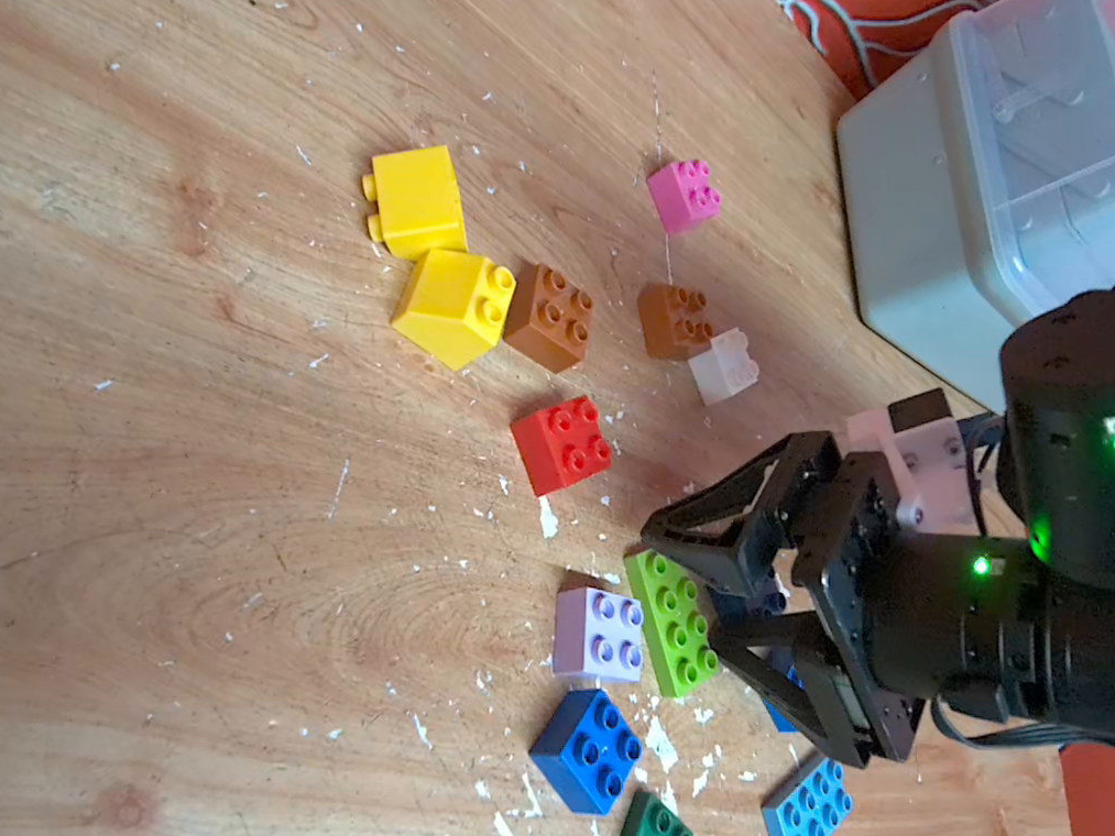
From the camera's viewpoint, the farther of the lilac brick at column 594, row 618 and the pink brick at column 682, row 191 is the pink brick.
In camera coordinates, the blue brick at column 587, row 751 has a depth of 11 inches.
